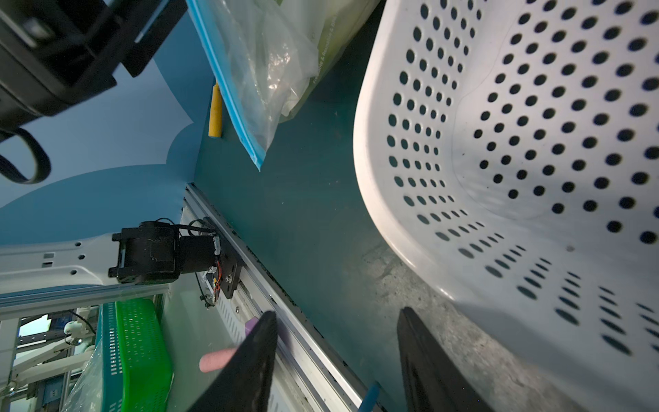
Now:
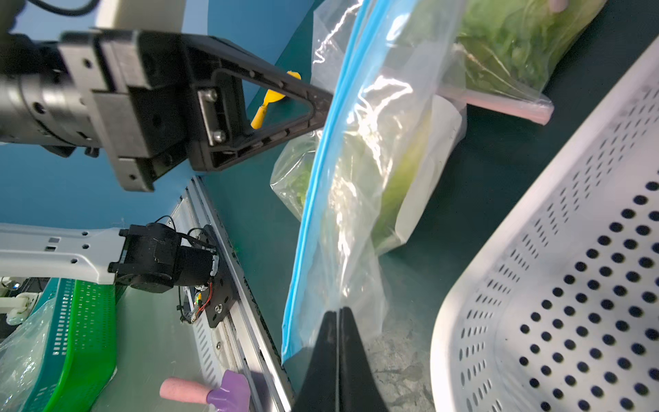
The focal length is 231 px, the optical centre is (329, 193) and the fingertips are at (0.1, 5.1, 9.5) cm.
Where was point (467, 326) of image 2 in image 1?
[401, 115]
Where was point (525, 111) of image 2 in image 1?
out of view
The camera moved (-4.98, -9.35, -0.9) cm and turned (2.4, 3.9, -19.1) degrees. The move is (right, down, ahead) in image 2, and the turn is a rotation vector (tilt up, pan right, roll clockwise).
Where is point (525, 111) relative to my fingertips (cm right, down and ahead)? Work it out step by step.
Match in image 1: out of view, so can't triangulate
Depth ~ 18.9 cm
Right of the camera ~ 16.1 cm
Down from the camera ~ -6.3 cm
Offset = (right, down, depth) - fingertips = (16.1, -6.3, 18.9) - (0.1, 5.1, 9.5) = (16.0, -11.4, 9.4) cm
Between the fingers? no
